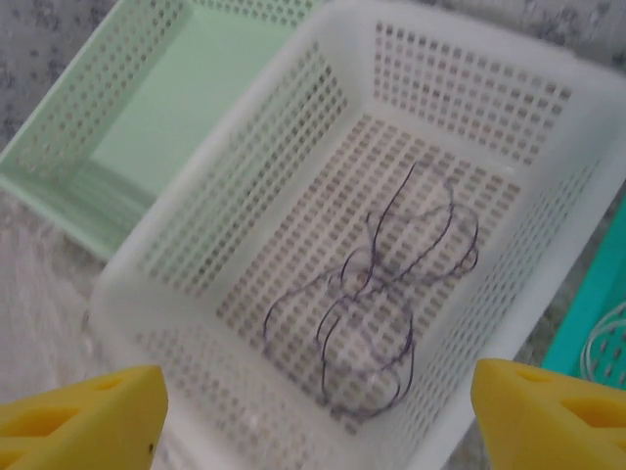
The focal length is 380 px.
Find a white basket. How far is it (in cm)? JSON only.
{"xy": [379, 87], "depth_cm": 37.5}
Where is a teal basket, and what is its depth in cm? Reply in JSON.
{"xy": [603, 289], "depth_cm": 20.5}
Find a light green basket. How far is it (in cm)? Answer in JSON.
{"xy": [161, 69], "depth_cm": 50.5}
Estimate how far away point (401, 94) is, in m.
0.363
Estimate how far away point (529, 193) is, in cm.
32.2
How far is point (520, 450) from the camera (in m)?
0.074
